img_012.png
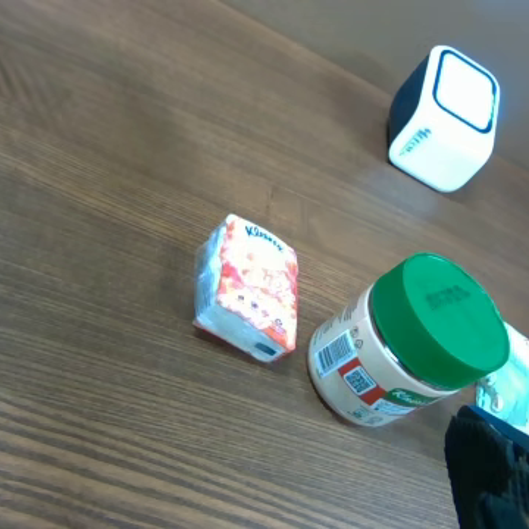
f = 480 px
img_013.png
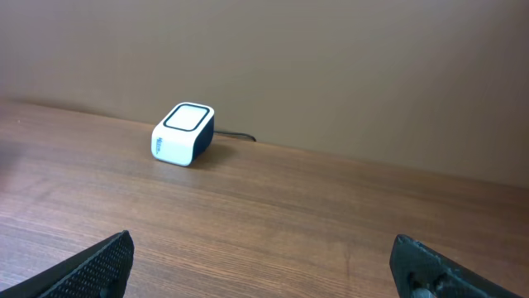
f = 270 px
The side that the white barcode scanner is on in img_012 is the right.
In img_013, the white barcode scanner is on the left.
